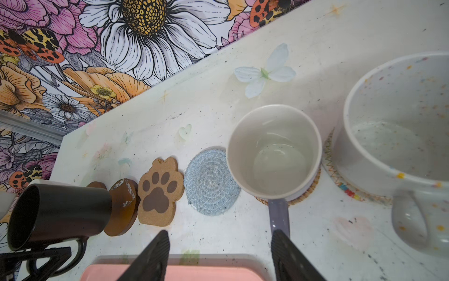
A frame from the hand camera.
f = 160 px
The TCP must translate sideways to align with the lavender mug seen at (x=274, y=150), by 8 cm right.
The horizontal offset in the image from the tool tip to the black mug seen at (x=60, y=214) is 23 cm left.
For the fingers to line up with the speckled white mug seen at (x=393, y=121), the hand should shift 19 cm right.
Straight-line range from the fingertips to the paw coaster seen at (x=160, y=189): 24 cm.
Of the brown disc coaster seen at (x=124, y=208) and the grey-blue coaster seen at (x=211, y=180), the manipulator's fingertips sit nearer to the grey-blue coaster.
Counting only the direction the gripper points, the black mug seen at (x=60, y=214) is ahead of the jaw tips by 9 cm.
To be aimed dead at the speckled white mug seen at (x=393, y=121), I should move in my camera view up.
